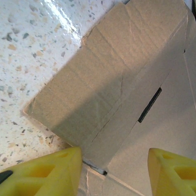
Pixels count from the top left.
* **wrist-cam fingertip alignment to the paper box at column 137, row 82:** Right 18 millimetres; up 25 millimetres.
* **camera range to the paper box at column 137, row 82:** 130 millimetres.
